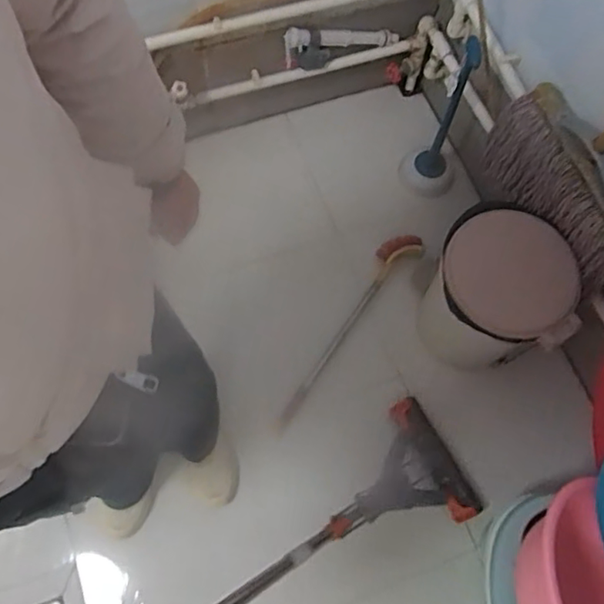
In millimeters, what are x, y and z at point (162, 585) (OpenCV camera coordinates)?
(-280, 571, 1160)

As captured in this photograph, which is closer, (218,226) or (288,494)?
(288,494)

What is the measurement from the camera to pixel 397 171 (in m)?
1.502

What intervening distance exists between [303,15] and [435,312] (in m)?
0.724

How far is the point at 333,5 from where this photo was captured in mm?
1258

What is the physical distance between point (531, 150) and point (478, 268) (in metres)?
0.264

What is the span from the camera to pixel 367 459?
120.1 cm

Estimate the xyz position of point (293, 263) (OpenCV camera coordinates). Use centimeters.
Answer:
(-1.9, -9.1, 137.2)

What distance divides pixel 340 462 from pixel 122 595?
509mm

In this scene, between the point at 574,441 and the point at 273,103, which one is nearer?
the point at 574,441

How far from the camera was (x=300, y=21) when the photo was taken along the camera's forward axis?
49.58 inches

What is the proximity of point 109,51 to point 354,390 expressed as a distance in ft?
3.290

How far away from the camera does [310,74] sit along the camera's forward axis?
54.24 inches

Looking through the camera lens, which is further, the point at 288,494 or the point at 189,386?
the point at 288,494

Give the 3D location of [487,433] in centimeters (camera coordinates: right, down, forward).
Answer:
(40.6, 28.8, 126.1)

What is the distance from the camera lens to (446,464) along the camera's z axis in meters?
1.230

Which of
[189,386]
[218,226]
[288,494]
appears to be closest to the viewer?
[189,386]

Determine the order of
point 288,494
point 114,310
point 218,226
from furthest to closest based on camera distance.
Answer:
point 218,226 > point 288,494 > point 114,310

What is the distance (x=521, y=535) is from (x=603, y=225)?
1.879 ft

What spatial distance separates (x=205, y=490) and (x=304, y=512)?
0.213 metres

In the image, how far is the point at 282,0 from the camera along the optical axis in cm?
120.2

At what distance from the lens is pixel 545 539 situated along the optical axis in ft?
3.188

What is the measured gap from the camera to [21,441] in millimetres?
245
